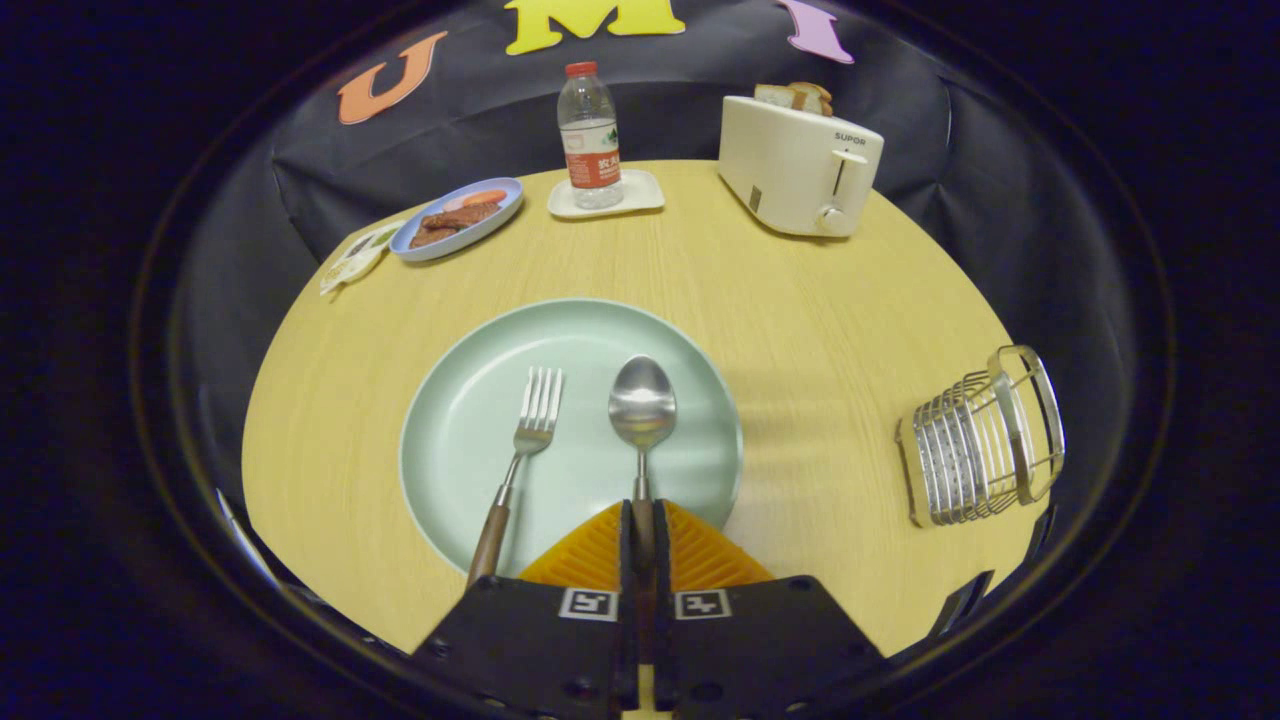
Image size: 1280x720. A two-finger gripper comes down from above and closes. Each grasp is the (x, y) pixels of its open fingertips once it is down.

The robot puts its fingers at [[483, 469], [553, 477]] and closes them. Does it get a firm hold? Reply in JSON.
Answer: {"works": true}

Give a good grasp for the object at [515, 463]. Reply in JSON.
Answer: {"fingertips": [[492, 464], [545, 468]]}

